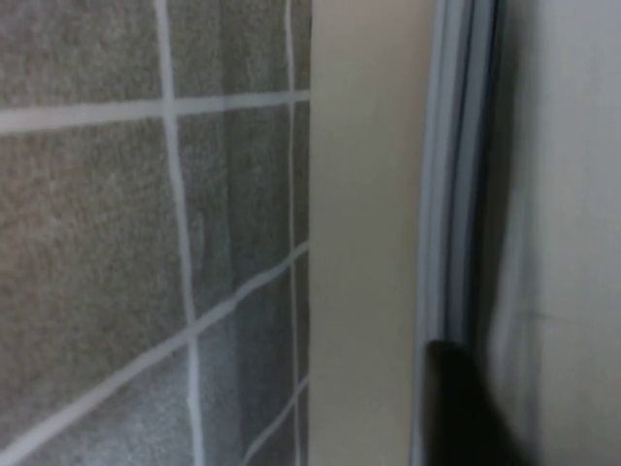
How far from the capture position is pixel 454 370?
9.8cm

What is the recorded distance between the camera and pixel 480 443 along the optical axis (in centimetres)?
7.6

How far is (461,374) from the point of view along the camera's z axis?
0.10 metres

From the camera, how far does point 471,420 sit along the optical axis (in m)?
0.08

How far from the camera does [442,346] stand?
0.11m

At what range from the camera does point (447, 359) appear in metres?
0.10
